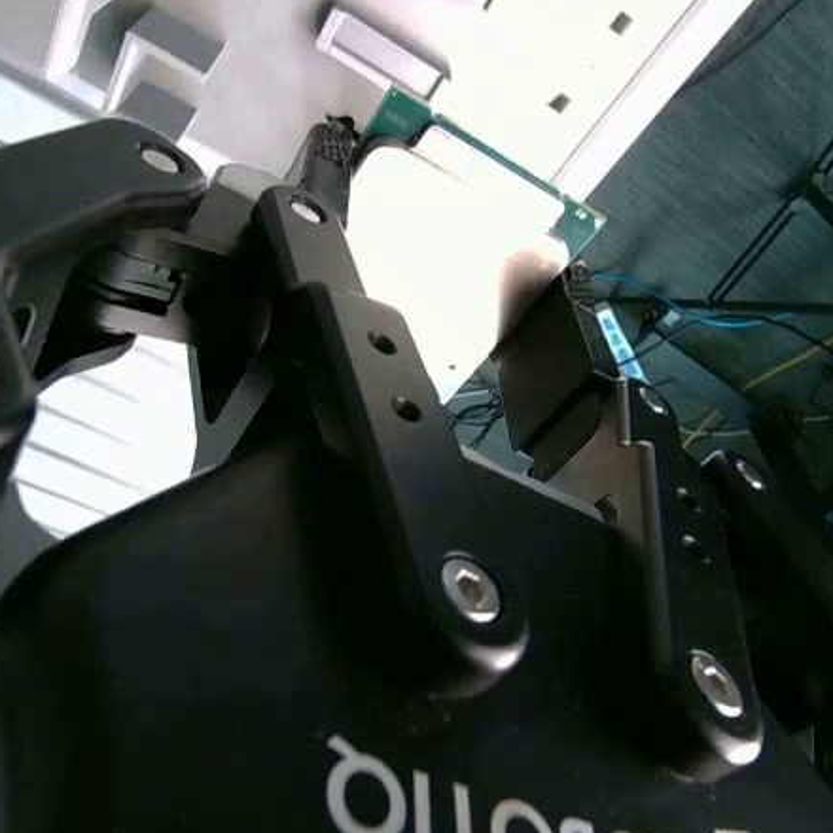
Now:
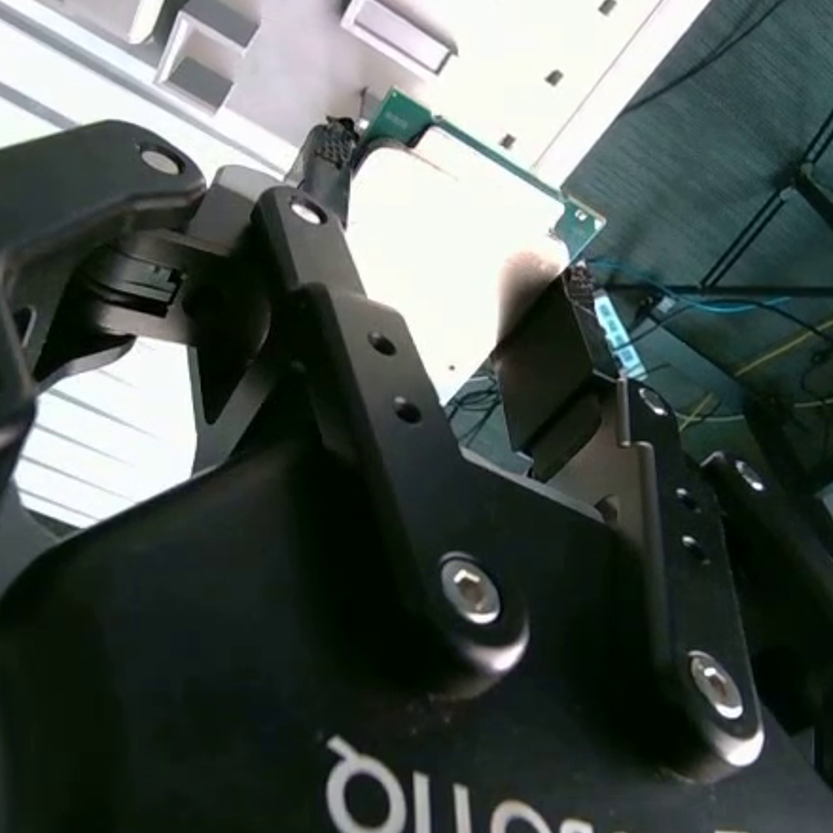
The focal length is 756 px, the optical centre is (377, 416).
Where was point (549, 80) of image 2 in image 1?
[554, 105]
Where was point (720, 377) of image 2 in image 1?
[726, 392]
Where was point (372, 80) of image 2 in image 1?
[353, 103]
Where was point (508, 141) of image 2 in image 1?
hidden
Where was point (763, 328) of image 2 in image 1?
[771, 342]
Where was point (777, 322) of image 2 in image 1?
[784, 337]
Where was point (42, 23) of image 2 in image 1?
out of view
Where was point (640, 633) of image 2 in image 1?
on the gripper
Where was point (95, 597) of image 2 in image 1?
on the gripper
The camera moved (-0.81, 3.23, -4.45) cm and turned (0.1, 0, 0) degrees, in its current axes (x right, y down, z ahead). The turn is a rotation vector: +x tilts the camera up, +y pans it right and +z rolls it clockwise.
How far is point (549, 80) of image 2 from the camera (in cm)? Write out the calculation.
Match in image 1: (554, 105)
Lens distortion: small
Without the rotation = (554, 105) rotated by (-0.1, 0, 0) degrees = (554, 107)
Disparity in y = 107 − 80 = 27 px
Pixels from centre = 107 − 416 = -309 px
Depth = (focal length × move down − pixels from centre × move ahead) ÷ disparity = (756 × 3.23 − (-309) × (-4.45)) ÷ 27 = (2441.88 − 1375.05) ÷ 27 = 1066.83 ÷ 27 = 39.5 cm
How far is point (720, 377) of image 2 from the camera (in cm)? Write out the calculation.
Match in image 1: (726, 392)
Lens distortion: small
Without the rotation = (726, 392) rotated by (-0.1, 0, 0) degrees = (726, 393)
Disparity in y = 393 − 377 = 16 px
Pixels from centre = 393 − 416 = -23 px
Depth = (focal length × move down − pixels from centre × move ahead) ÷ disparity = (756 × 3.23 − (-23) × (-4.45)) ÷ 16 = (2441.88 − 102.35) ÷ 16 = 2339.53 ÷ 16 = 146.2 cm
